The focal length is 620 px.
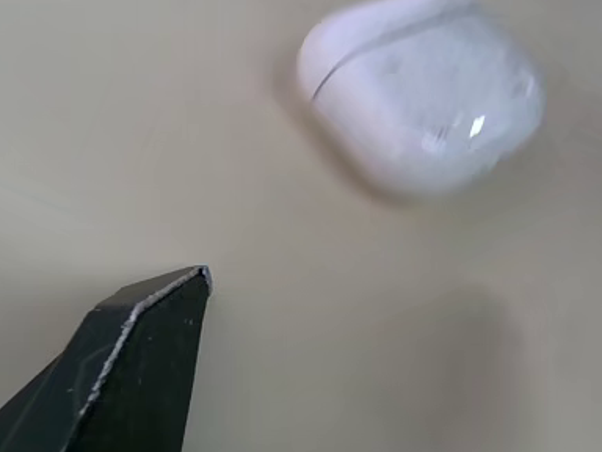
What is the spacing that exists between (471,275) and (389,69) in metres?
0.04

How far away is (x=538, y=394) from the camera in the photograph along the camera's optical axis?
0.11 m

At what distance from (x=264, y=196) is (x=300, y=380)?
1.39 inches

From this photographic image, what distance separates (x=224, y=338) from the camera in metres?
0.10

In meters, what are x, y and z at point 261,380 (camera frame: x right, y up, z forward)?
(-0.006, -0.025, 0.100)

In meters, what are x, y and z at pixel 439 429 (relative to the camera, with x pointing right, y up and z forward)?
(0.024, -0.035, 0.104)

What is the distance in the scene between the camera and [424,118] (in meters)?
0.12

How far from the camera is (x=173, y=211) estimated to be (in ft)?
0.36

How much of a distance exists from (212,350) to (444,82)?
0.07 meters

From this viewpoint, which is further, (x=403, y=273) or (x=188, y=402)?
(x=403, y=273)

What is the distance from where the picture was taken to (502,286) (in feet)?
0.40

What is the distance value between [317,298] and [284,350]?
1.2 centimetres

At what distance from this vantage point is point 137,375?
2.83 inches

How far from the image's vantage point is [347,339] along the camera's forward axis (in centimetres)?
10.9

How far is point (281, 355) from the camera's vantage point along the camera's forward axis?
0.10 meters

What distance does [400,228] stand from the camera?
0.401 feet

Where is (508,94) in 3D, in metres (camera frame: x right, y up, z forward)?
(0.044, 0.028, 0.126)

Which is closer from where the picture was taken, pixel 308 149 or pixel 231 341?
pixel 231 341

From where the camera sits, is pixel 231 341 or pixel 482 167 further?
pixel 482 167

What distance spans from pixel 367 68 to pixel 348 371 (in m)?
0.06

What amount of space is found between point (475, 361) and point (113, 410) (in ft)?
0.23
